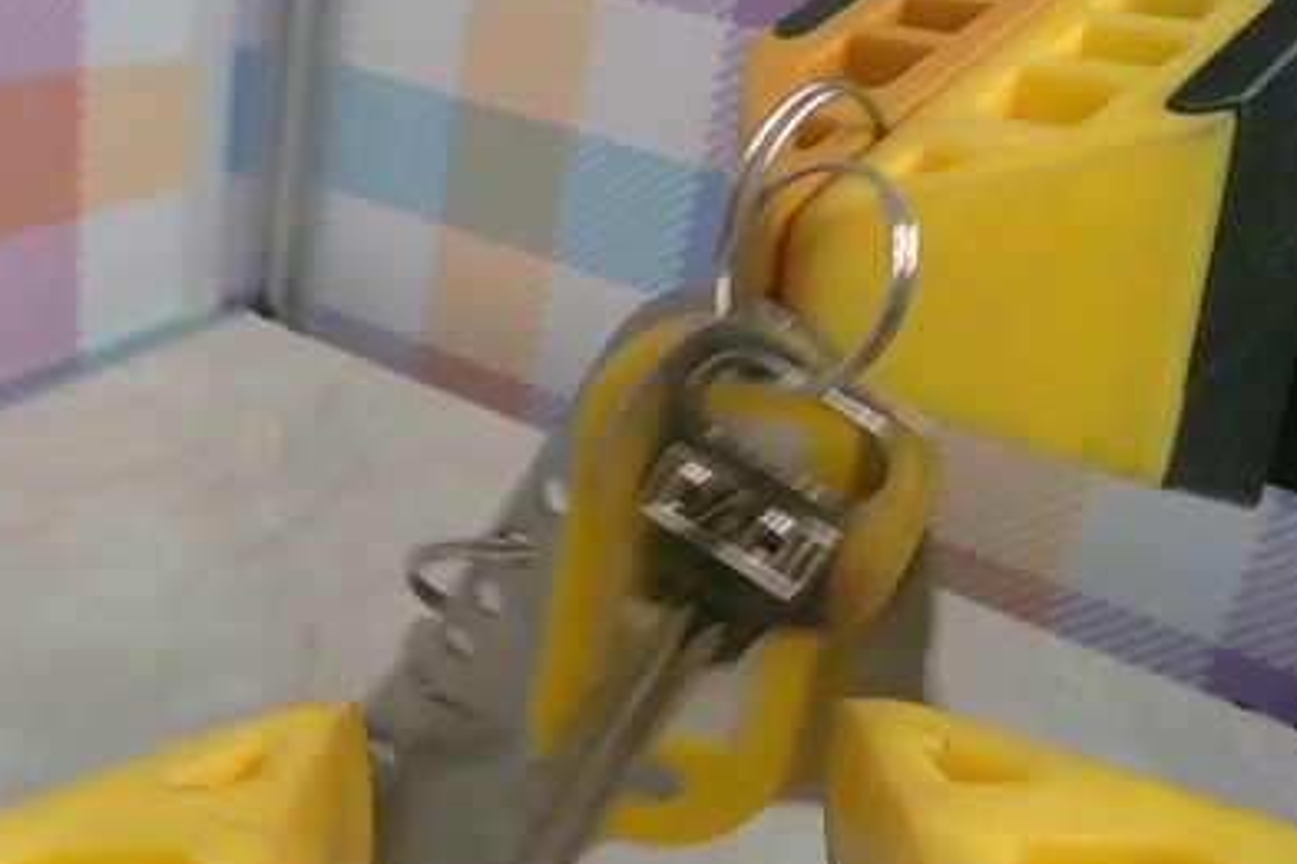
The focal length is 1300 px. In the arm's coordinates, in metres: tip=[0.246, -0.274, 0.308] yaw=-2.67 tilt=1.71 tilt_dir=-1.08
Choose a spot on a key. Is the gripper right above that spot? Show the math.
Key: at (742, 541)
Where the gripper would land: below the picture
Offset right in the picture ≈ 0.011 m
Offset up in the picture ≈ 0.017 m
Picture right, in the arm's axes = (cos(yaw), sin(yaw)) = (cos(-2.67), sin(-2.67)) = (-0.891, -0.454)
Picture up, in the arm's axes = (-sin(yaw), cos(yaw)) = (0.454, -0.891)
Move = offset right × picture right + offset up × picture up = 0.011 × (-0.891, -0.454) + 0.017 × (0.454, -0.891) = (-0.002, -0.020) m
Goal = tip + move = (0.246, -0.274) + (-0.002, -0.020) = (0.244, -0.294) m
Distance to move = √((-0.002)² + (-0.020)²) = 0.02010 m
Lined up (within 0.02 m)? 0.02010 ≥ 0.02, so no
